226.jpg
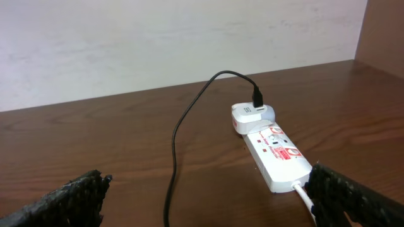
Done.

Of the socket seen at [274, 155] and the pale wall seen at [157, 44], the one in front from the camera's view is the socket.
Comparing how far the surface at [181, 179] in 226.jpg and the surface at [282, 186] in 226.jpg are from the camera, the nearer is the surface at [282, 186] in 226.jpg.
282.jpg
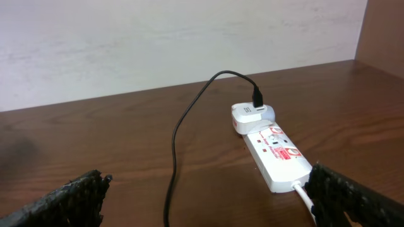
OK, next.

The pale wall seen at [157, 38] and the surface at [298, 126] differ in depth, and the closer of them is the surface at [298, 126].
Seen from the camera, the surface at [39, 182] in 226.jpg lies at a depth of 340 mm.
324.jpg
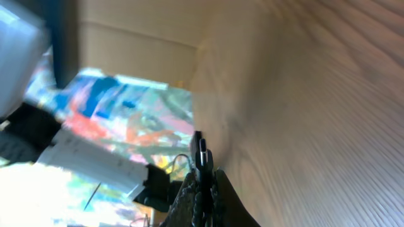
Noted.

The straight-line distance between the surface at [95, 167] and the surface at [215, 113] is 302 mm.
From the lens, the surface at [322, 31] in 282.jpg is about 595 mm away.
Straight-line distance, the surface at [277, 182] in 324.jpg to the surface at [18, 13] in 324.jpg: 364 mm.
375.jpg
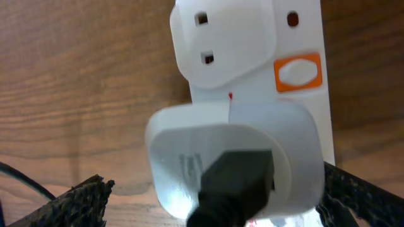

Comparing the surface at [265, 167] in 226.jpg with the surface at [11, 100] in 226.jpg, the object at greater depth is the surface at [11, 100] in 226.jpg.
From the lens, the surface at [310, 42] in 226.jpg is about 606 mm away.
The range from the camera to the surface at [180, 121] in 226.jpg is 422 mm.
